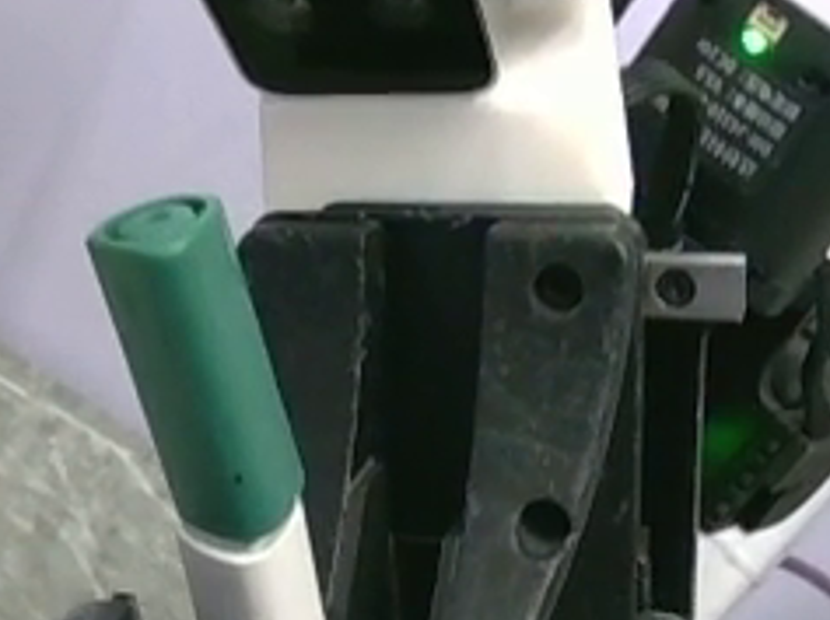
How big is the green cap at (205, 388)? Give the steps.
True span ≈ 3.2 cm
Edges: (149, 203), (253, 541)
Apparent span = √((253 - 149)² + (541 - 203)²) = 354 px
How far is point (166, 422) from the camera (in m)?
0.120
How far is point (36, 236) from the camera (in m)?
0.884
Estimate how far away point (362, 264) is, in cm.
19.8
